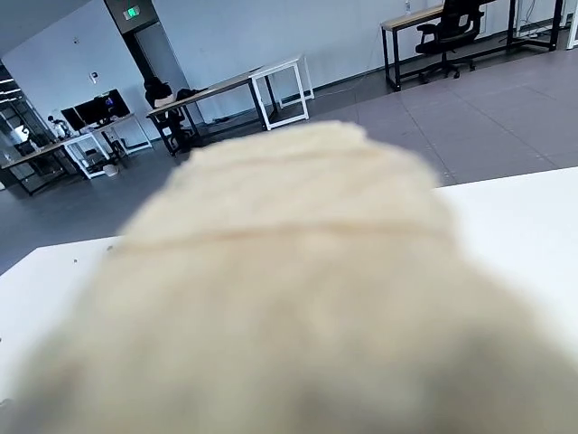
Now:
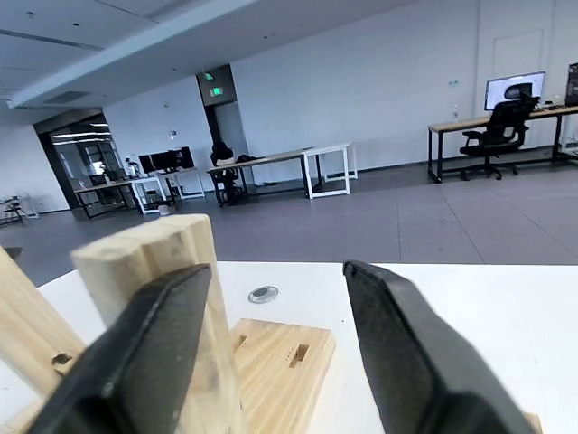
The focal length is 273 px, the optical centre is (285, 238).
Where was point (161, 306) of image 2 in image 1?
on the gripper
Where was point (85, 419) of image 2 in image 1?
on the gripper
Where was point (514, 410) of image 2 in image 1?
on the gripper
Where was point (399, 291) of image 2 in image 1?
on the gripper
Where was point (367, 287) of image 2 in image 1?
on the gripper
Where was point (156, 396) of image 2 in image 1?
on the gripper
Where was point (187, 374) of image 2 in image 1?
out of view
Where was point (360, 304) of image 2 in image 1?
on the gripper
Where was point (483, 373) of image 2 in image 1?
on the gripper
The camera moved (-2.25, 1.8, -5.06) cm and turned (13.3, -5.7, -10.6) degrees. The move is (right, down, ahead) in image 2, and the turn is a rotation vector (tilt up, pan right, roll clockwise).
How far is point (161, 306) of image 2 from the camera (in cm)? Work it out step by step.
Same point in image 1: it moves with the camera, so can't triangulate
Estimated depth: about 6.7 cm
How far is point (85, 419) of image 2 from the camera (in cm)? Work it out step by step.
Same point in image 1: it moves with the camera, so can't triangulate
Estimated depth: about 4.9 cm
